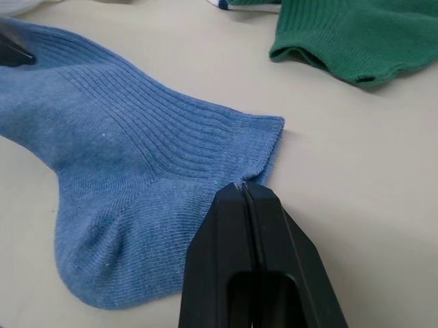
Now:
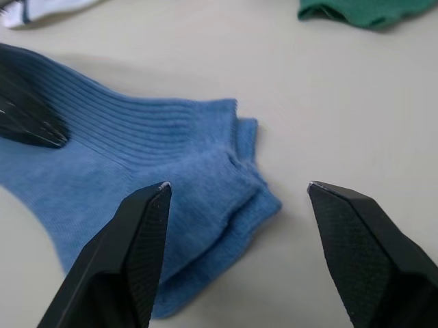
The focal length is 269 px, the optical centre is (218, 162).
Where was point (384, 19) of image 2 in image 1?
[374, 78]
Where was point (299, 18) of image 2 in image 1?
[271, 59]
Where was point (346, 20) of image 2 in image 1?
[329, 71]
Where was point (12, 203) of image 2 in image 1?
out of view
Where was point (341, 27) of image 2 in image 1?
[322, 79]
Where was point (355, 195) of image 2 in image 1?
on the gripper
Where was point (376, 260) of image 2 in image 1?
on the gripper
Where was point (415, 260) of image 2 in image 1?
on the gripper
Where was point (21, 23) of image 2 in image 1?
out of view
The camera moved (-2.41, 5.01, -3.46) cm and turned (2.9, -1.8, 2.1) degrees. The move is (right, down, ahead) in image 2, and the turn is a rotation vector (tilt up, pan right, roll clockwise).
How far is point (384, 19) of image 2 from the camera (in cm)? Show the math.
Same point in image 1: (374, 78)
Lens distortion: small
Without the rotation = (374, 78) rotated by (-2.9, 1.8, -2.1) degrees = (380, 86)
Shift in y = 86 − 19 = 67 px
Pixels from centre = 86 − 162 = -76 px
Depth = (focal length × move down − pixels from centre × move ahead) / shift = (269 × 5.01 − (-76) × (-3.46)) / 67 = (1347.69 − 262.96) / 67 = 1084.73 / 67 = 16.2 cm
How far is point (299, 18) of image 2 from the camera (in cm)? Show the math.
Same point in image 1: (271, 59)
Lens distortion: small
Without the rotation = (271, 59) rotated by (-2.9, 1.8, -2.1) degrees = (275, 72)
Shift in y = 72 − 18 = 54 px
Pixels from centre = 72 − 162 = -90 px
Depth = (focal length × move down − pixels from centre × move ahead) / shift = (269 × 5.01 − (-90) × (-3.46)) / 54 = (1347.69 − 311.4) / 54 = 1036.29 / 54 = 19.2 cm
